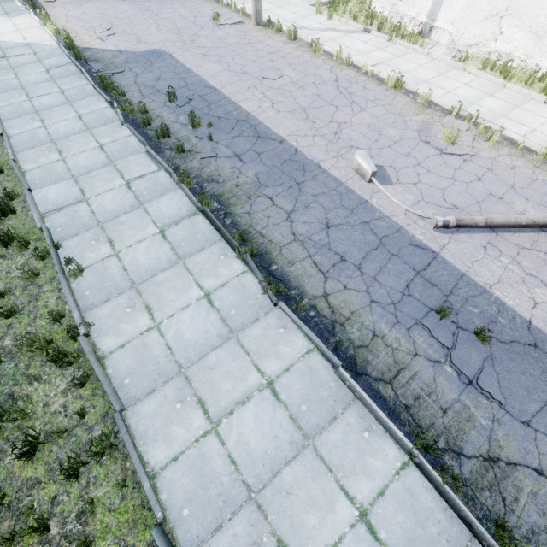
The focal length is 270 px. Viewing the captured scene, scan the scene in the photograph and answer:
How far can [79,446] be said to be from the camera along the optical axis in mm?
3883

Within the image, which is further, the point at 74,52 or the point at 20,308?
the point at 74,52

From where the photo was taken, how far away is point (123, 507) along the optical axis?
3533 millimetres

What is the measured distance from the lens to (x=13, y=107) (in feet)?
29.0

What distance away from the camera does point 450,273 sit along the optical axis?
555cm

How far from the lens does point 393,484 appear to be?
3693 mm

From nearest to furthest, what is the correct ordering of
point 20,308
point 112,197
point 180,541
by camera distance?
point 180,541 < point 20,308 < point 112,197

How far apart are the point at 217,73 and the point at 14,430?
465 inches

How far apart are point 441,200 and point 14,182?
10.7 metres

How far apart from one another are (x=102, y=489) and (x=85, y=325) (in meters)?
2.45

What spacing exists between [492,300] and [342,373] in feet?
11.2

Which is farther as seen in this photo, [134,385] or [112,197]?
[112,197]

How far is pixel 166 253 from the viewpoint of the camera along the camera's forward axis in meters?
5.74

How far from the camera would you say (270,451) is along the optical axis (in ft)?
12.7

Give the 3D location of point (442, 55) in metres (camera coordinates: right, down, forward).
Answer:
(7.05, -9.09, 11.43)

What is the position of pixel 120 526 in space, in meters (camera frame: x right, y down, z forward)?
(-1.93, 3.17, 3.44)

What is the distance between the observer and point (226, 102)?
9.16 metres

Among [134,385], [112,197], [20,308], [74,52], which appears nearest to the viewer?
[134,385]

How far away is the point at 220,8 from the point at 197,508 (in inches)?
801

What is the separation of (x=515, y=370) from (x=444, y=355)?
1.12m

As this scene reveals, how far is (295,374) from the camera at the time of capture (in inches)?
175

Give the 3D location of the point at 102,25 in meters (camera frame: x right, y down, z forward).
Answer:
(-8.14, -11.79, 12.98)

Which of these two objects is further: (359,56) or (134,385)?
(359,56)
